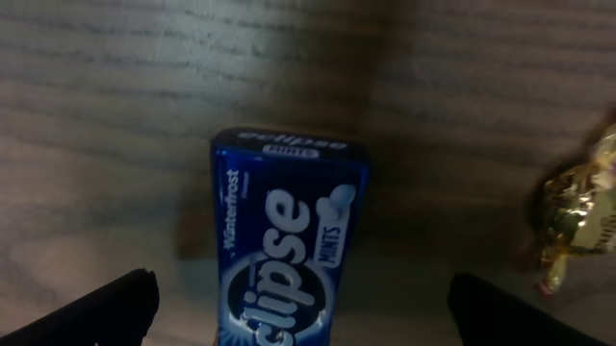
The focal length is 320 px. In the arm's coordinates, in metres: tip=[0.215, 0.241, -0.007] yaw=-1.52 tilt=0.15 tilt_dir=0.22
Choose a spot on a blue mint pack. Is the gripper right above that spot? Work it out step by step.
Blue mint pack: at (287, 241)
Spot straight below the gripper: (307, 272)
Gap right in the picture ≈ -0.005 m
Gap up in the picture ≈ 0.019 m
Picture right, in the arm's axes = (cos(yaw), sin(yaw)) = (cos(-1.52), sin(-1.52)) = (0.051, -0.999)
Picture up, in the arm's axes = (-sin(yaw), cos(yaw)) = (0.999, 0.051)
Move = gap right × picture right + gap up × picture up = -0.005 × (0.051, -0.999) + 0.019 × (0.999, 0.051) = (0.019, 0.006) m
Goal = tip + move = (0.215, 0.241) + (0.019, 0.006) = (0.234, 0.247) m
Distance to move = √(0.019² + 0.006²) = 0.01992 m
Lined up (within 0.02 m)? 0.01992 < 0.02, so yes
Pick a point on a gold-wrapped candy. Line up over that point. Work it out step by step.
Gold-wrapped candy: at (577, 206)
Spot straight below the gripper: (307, 272)
Gap right in the picture ≈ 0.075 m
Gap up in the picture ≈ 0.026 m
Picture right, in the arm's axes = (cos(yaw), sin(yaw)) = (cos(-1.52), sin(-1.52)) = (0.051, -0.999)
Picture up, in the arm's axes = (-sin(yaw), cos(yaw)) = (0.999, 0.051)
Move = gap right × picture right + gap up × picture up = 0.075 × (0.051, -0.999) + 0.026 × (0.999, 0.051) = (0.030, -0.074) m
Goal = tip + move = (0.215, 0.241) + (0.030, -0.074) = (0.245, 0.167) m
Distance to move = √(0.030² + (-0.074)²) = 0.080 m
Lined up before moving (within 0.02 m)? 0.080 ≥ 0.02, so no
